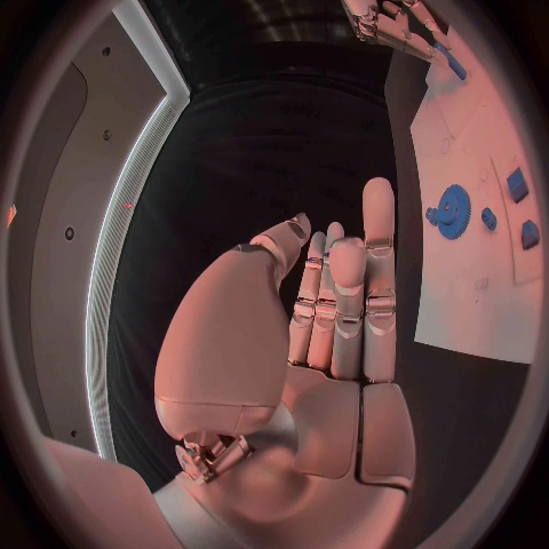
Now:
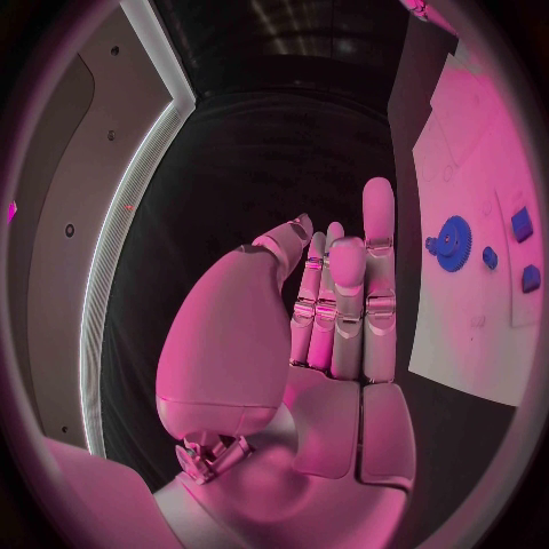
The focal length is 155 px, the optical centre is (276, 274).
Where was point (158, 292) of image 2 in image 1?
[160, 286]
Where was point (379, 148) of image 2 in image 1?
[376, 133]
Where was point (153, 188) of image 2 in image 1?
[151, 184]
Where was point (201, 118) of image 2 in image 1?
[196, 110]
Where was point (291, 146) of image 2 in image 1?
[289, 134]
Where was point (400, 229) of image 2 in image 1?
[400, 209]
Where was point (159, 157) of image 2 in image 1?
[156, 153]
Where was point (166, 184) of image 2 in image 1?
[164, 179]
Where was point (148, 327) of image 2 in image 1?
[151, 323]
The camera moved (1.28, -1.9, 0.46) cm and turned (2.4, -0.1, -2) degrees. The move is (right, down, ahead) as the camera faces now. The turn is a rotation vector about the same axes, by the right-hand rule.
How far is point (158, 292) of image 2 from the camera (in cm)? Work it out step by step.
In image 1: (160, 286)
Lens distortion: too large to triangulate
Estimated depth ≈ 74.3 cm
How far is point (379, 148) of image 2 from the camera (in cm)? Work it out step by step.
In image 1: (376, 133)
Lens distortion: too large to triangulate
Estimated depth ≈ 53.9 cm
